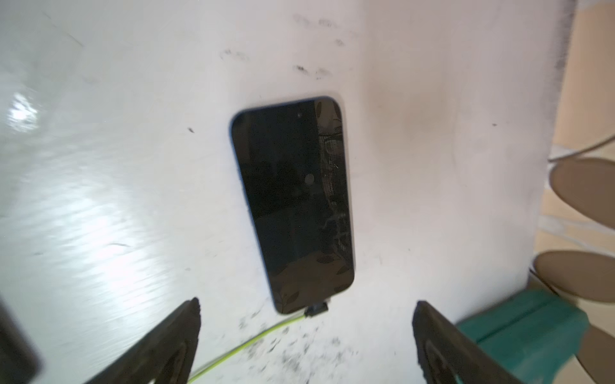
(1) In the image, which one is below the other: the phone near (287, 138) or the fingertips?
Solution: the fingertips
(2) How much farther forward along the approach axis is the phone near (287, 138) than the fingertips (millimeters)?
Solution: 72 mm
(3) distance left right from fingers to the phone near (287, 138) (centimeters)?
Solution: left 1.2 cm
